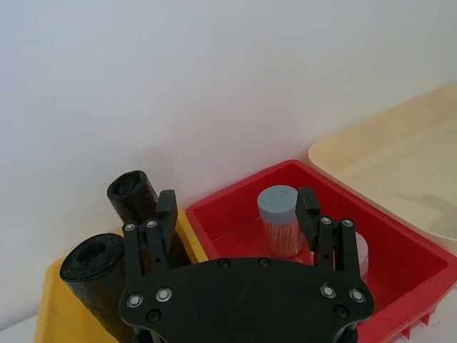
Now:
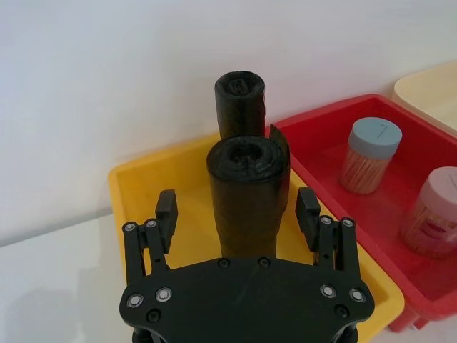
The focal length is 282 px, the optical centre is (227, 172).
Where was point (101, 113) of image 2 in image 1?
[29, 221]
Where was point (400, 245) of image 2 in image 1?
hidden
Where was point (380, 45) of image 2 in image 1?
[283, 120]
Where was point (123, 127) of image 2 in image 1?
[52, 228]
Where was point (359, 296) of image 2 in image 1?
on the gripper
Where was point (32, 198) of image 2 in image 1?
out of view
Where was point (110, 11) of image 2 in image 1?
[21, 146]
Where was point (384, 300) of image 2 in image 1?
out of view
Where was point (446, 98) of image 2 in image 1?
[375, 149]
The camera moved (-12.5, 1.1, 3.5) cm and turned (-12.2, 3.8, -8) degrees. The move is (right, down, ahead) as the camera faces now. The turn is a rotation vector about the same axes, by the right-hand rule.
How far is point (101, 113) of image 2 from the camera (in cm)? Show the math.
Same point in image 1: (29, 221)
Lens distortion: small
Corrected for the turn = (29, 221) rotated by (12.2, -3.8, 8) degrees = (0, 131)
Disparity in x = 0 - 101 = -101 px
Pixels from centre = 0 - 227 = -227 px
Depth = (focal length * move right - pixels from centre * move ahead) / disparity = (282 * (-12.5) - (-227) * 3.5) / (-101) = (-3525 - (-794.5)) / (-101) = -2730.5 / (-101) = 27.0 cm
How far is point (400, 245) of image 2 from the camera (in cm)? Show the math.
Same point in image 1: hidden, so can't triangulate
Estimated depth: about 29.9 cm
